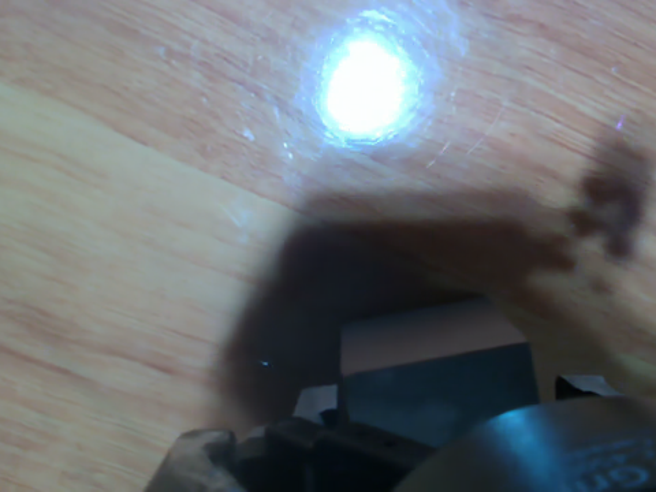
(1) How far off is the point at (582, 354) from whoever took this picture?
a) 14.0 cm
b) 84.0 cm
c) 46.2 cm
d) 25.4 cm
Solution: d
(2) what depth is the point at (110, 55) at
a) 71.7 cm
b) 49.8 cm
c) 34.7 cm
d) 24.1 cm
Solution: d
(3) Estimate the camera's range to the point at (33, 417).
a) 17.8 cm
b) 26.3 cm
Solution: b
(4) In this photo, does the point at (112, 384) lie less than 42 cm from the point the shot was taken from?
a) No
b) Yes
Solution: b
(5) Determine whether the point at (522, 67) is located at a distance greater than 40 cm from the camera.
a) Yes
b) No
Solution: b
